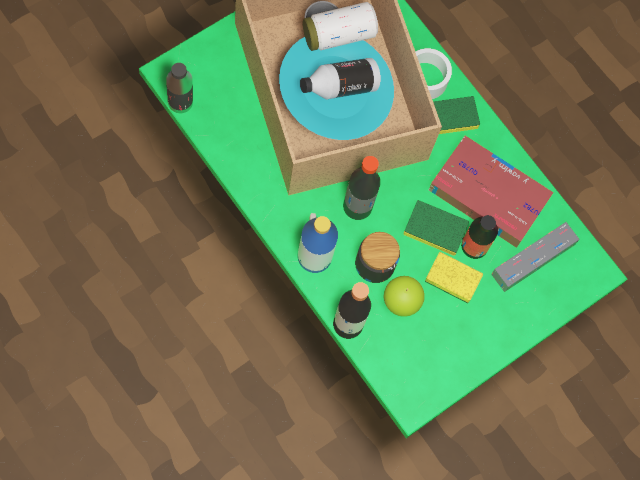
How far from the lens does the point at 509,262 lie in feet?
8.94

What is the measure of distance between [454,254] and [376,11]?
0.55 m

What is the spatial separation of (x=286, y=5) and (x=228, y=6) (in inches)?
35.39

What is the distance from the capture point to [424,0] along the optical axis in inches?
149.17

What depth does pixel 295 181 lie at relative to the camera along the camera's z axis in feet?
8.88

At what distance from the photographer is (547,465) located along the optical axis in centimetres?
339.7

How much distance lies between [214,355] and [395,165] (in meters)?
0.87

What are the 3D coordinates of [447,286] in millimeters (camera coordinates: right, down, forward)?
(251, 92, 2711)

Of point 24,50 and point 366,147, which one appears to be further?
point 24,50

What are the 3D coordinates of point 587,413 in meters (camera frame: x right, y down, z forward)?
(0.671, 0.435, 3.447)

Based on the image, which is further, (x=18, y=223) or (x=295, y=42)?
(x=18, y=223)

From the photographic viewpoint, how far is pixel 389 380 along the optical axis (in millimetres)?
2667

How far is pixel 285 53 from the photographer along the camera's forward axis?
2.87 m

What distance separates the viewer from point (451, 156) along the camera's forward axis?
109.60 inches

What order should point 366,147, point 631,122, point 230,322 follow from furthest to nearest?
point 631,122
point 230,322
point 366,147

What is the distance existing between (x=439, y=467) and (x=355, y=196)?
98.9 centimetres

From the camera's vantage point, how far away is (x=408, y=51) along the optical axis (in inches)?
107.64

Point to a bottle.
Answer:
(352, 311)
